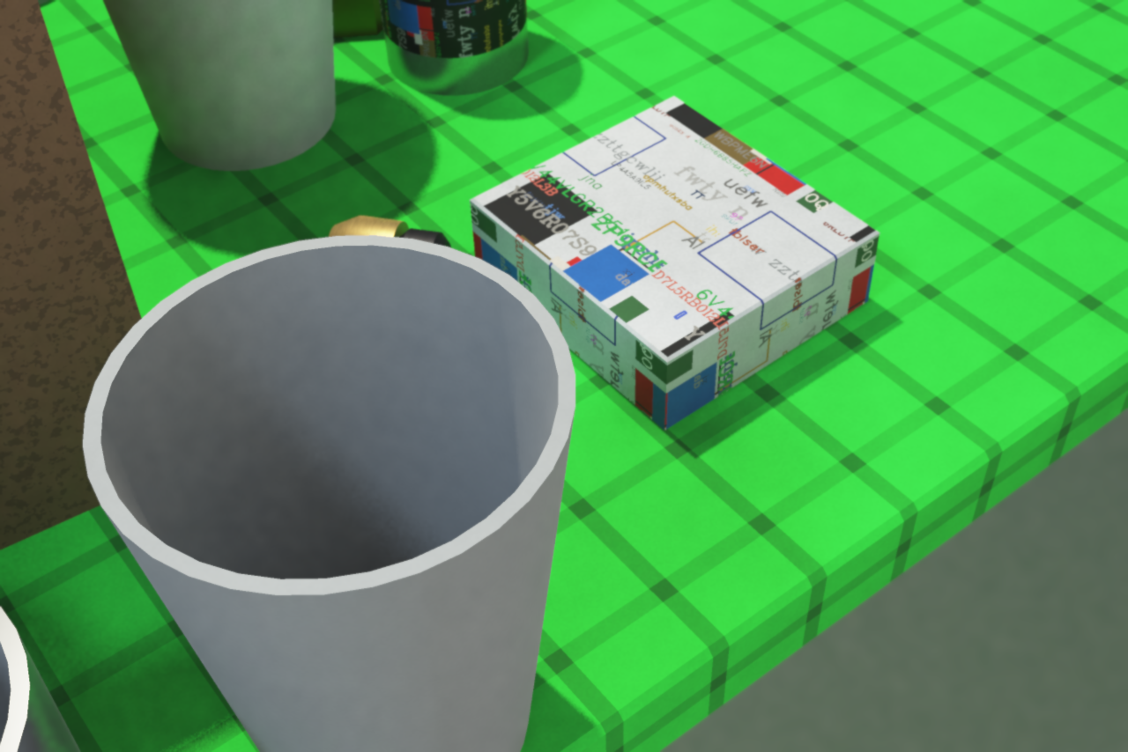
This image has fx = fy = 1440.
what's the real distance the surface at (456,497) to the cup near (343,473)
Measure in centimetres. 2.5 centimeters.
I'm wondering how far the box near (675,256) is from the surface at (429,622). Measure in centimetres. 17.8 centimeters.
Compute the depth of the cup near (343,473) in camera coordinates. Measure in centimetres. 31.2 centimeters.
